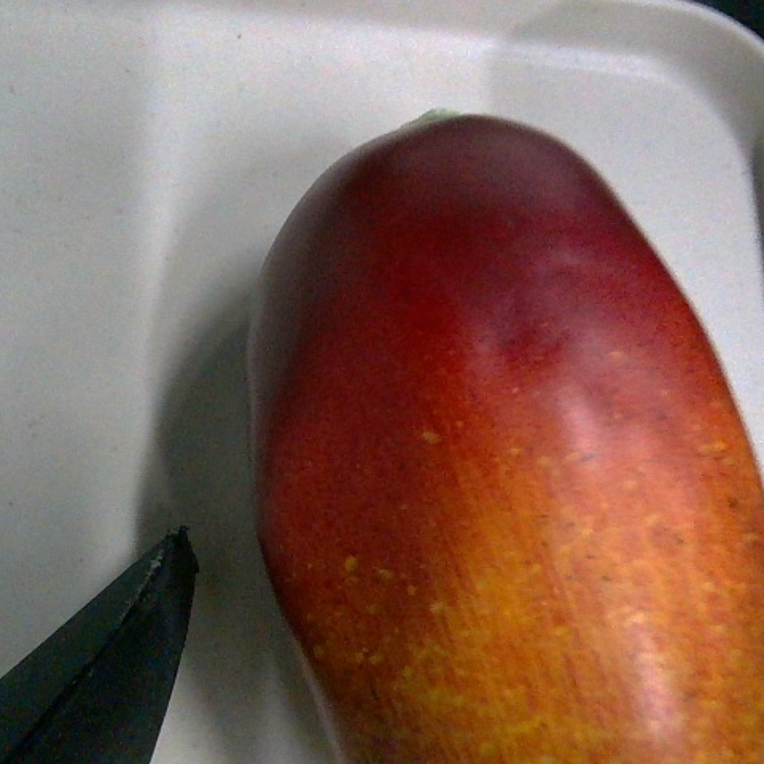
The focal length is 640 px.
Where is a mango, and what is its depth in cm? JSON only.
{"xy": [521, 462], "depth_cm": 5.9}
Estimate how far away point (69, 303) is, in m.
0.108
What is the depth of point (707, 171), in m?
0.132
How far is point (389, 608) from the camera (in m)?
0.061
